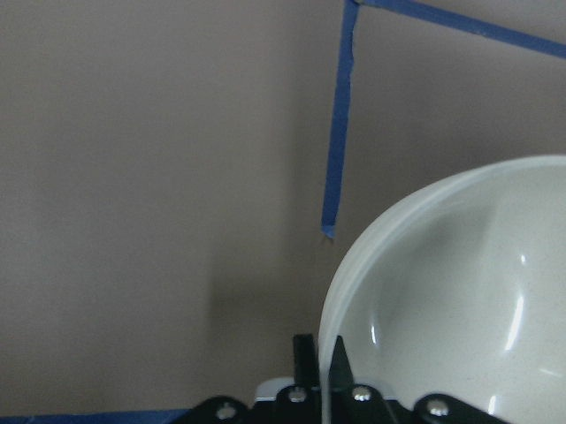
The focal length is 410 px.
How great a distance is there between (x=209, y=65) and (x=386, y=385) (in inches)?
6.77

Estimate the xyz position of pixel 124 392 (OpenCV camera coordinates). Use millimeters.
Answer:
(-78, 87, 199)

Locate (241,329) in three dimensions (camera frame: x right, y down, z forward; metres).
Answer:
(-0.023, 0.061, 0.215)

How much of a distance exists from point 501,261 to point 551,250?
0.97 inches

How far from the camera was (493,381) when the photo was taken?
0.684ft

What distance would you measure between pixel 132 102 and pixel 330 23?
0.118 metres

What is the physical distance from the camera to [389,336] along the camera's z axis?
0.215 metres

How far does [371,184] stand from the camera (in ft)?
0.779

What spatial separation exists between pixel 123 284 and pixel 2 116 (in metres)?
0.095

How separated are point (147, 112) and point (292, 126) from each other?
75 millimetres

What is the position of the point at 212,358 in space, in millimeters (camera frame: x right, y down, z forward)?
(-37, 74, 211)

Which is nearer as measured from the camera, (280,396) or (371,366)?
(280,396)

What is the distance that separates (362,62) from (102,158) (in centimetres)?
15.1

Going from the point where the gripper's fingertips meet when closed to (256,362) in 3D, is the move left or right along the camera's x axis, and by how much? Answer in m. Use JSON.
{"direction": "left", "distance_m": 0.027}

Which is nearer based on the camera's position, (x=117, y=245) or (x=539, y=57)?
(x=117, y=245)

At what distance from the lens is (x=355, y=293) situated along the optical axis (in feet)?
0.659

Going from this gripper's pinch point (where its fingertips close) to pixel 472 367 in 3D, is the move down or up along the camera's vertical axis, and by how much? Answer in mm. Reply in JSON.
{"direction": "down", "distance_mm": 22}

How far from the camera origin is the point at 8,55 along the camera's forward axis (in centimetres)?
18.7

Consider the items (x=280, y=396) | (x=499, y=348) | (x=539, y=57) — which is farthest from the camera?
(x=539, y=57)

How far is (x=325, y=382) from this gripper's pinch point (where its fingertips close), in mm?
33

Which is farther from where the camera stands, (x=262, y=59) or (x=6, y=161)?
(x=262, y=59)

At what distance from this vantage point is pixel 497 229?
21.1 centimetres

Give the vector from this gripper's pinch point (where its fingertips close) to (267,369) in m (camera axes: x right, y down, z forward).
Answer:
(-0.022, 0.026, 0.058)

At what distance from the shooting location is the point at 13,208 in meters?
0.187

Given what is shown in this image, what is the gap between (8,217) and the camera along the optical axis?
18.6 centimetres

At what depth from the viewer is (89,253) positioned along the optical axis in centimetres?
19.6

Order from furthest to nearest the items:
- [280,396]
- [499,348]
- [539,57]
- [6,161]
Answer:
1. [539,57]
2. [499,348]
3. [6,161]
4. [280,396]
